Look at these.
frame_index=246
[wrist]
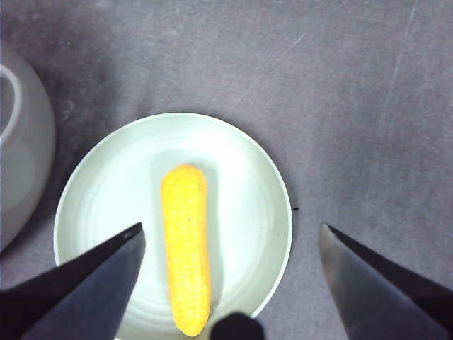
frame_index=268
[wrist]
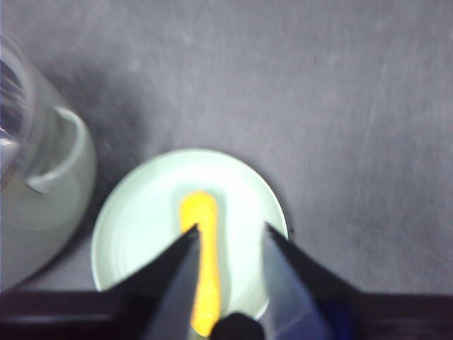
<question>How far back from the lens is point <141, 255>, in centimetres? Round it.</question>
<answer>35</answer>
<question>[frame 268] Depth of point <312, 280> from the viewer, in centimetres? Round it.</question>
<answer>9</answer>
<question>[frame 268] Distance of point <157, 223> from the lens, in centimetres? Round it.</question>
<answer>36</answer>
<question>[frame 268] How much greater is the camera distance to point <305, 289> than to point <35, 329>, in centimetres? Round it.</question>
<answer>3</answer>
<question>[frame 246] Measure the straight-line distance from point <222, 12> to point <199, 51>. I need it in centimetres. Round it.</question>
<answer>6</answer>
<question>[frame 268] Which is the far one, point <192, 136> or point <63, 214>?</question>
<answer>point <192, 136></answer>
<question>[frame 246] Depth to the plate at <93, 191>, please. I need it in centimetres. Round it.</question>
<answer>30</answer>
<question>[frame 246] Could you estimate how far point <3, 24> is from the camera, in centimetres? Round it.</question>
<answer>36</answer>
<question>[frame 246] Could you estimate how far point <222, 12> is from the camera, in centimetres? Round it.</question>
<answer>36</answer>
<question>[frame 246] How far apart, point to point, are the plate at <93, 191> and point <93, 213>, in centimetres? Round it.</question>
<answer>2</answer>
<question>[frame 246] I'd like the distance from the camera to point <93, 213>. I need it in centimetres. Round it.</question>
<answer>29</answer>
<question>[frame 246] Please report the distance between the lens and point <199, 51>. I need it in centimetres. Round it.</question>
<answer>35</answer>
